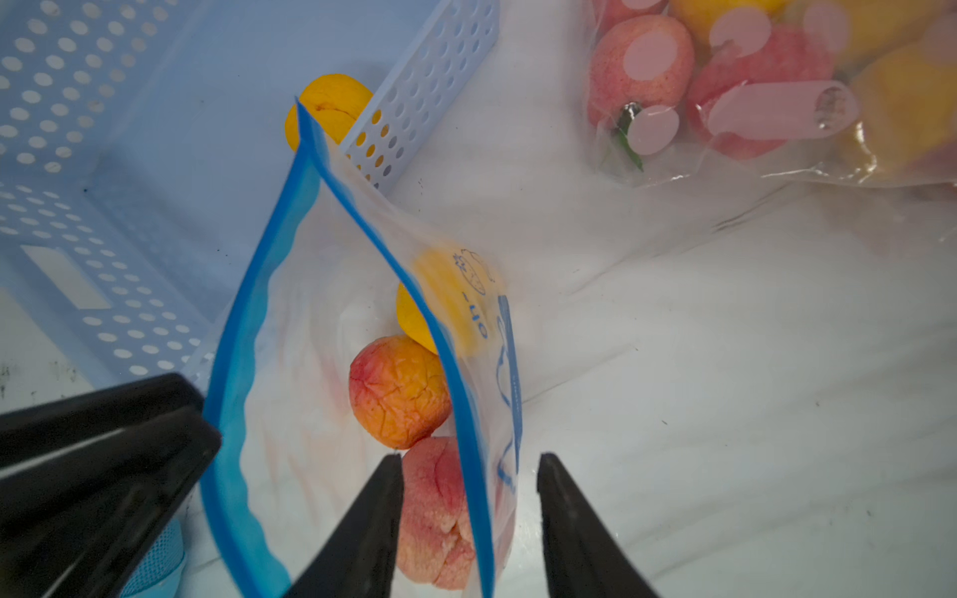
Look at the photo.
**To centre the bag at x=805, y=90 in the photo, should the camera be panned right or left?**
right

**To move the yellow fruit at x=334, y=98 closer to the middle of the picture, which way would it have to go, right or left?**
right

